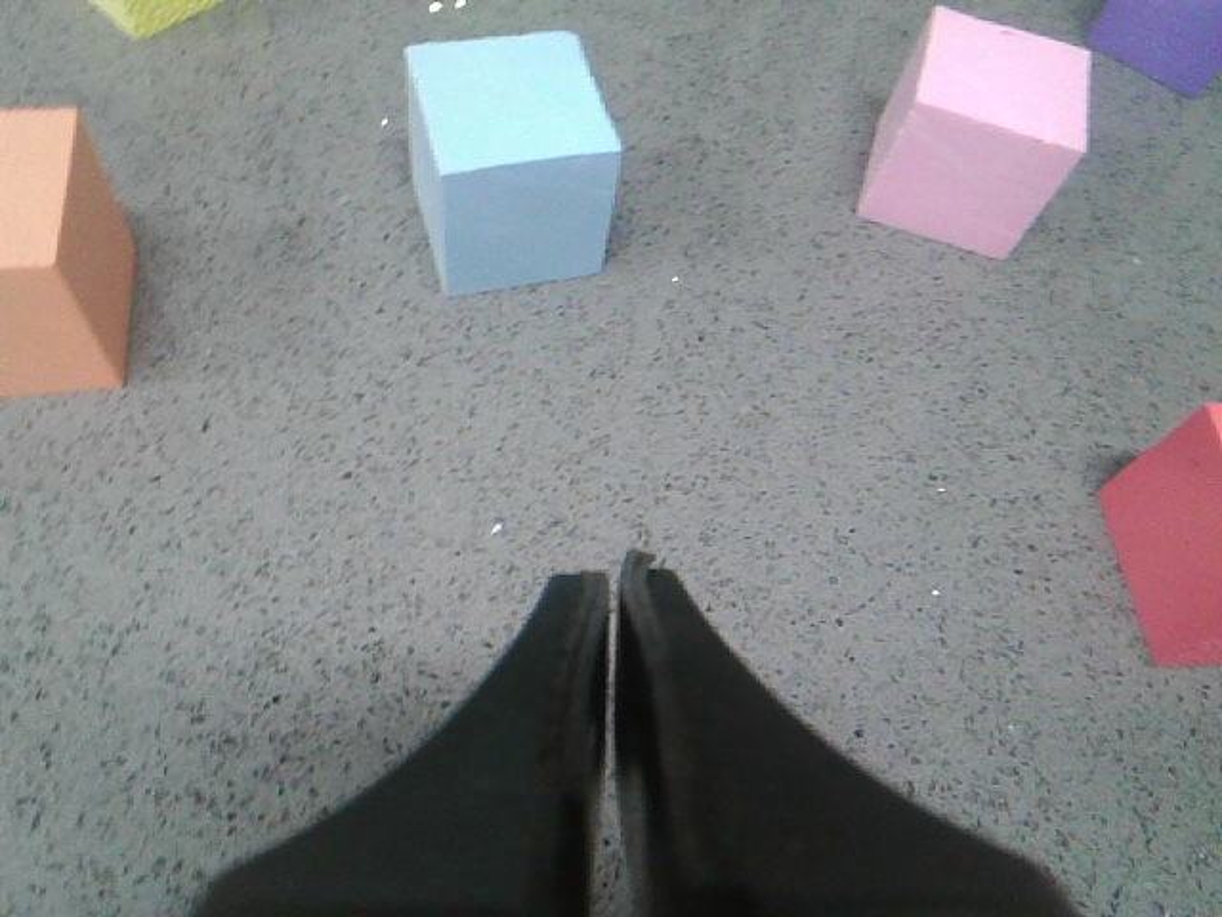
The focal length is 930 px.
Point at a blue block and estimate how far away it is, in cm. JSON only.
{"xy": [516, 142], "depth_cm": 29.6}
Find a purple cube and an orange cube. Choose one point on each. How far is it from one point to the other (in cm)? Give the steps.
Purple cube: at (1169, 39), depth ~ 44.0 cm
Orange cube: at (65, 237), depth ~ 26.0 cm
Gap across the image ~ 42.9 cm
Depth gap = 44.0 - 26.0 = 18.0 cm
Distance = sqrt(gap across the image**2 + depth gap**2) = sqrt(42.9**2 + 18.0**2) = 46.5 cm
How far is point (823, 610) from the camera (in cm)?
29.2
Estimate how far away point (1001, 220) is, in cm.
36.3
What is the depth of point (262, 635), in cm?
26.8
